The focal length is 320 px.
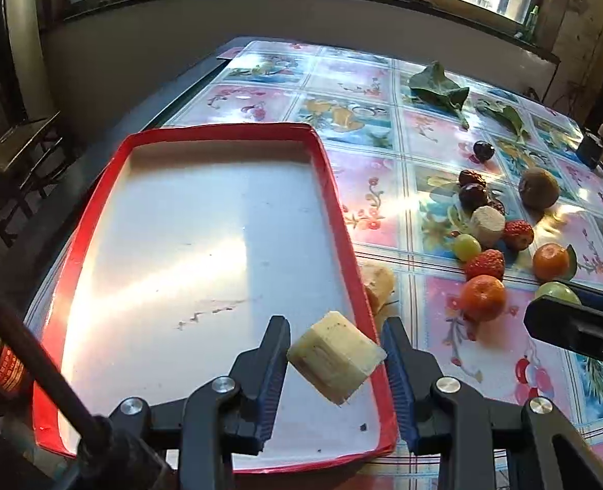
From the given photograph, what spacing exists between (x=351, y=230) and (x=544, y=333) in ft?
0.561

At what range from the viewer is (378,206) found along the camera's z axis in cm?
27.2

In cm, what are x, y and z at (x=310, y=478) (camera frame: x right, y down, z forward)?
(0.1, 12.2, 13.3)

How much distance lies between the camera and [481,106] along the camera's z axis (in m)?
0.456

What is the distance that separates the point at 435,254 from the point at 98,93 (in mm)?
1812

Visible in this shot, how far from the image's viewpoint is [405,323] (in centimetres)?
19.9

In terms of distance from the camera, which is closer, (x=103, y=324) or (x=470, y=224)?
(x=103, y=324)

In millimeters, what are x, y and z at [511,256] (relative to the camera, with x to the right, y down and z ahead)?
(190, 11, 244)

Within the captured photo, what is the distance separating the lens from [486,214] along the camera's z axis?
247 mm

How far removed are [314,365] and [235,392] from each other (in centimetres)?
3.5

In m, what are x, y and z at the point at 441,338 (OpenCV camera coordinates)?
(0.093, 0.063, 0.192)

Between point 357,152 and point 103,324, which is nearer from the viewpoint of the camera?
point 103,324

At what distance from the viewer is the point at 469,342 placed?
189mm

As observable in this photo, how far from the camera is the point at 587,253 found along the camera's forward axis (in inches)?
9.95

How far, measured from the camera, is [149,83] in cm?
127.4

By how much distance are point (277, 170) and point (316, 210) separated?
63 mm

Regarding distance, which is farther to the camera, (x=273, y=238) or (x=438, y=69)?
(x=438, y=69)

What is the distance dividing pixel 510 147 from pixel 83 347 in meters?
0.553

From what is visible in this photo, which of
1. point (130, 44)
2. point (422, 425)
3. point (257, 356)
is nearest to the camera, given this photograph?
point (422, 425)

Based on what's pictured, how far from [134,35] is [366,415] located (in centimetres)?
165.8

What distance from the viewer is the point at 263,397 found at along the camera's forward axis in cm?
7.8

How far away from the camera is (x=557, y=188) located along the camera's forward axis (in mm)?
266

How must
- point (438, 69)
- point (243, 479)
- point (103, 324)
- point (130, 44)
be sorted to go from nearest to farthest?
point (243, 479)
point (103, 324)
point (438, 69)
point (130, 44)
